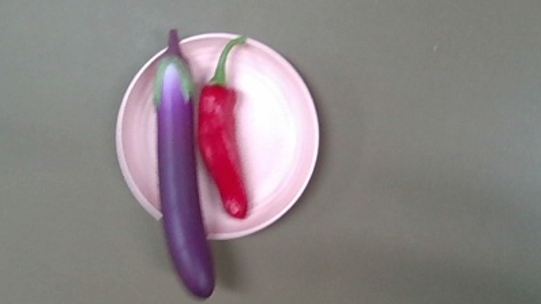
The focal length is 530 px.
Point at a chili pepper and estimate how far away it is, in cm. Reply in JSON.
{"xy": [217, 107], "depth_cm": 49.7}
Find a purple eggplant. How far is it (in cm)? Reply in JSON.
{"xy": [175, 85], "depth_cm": 48.6}
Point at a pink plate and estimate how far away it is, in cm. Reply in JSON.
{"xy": [277, 119], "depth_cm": 52.5}
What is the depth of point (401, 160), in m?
0.525
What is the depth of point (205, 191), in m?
0.535
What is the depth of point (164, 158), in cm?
49.0
